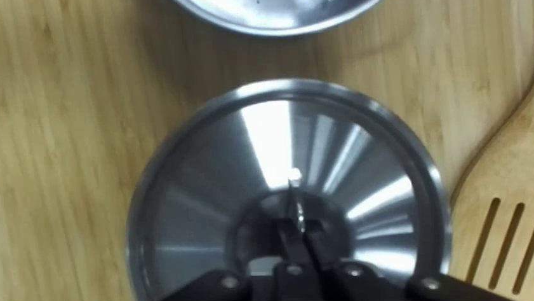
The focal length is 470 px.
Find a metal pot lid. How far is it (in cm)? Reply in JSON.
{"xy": [288, 129], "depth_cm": 16.7}
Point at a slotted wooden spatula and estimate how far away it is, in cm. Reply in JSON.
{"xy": [519, 200], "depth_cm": 22.7}
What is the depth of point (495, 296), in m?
0.116
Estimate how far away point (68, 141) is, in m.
0.246
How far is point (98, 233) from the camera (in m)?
0.254
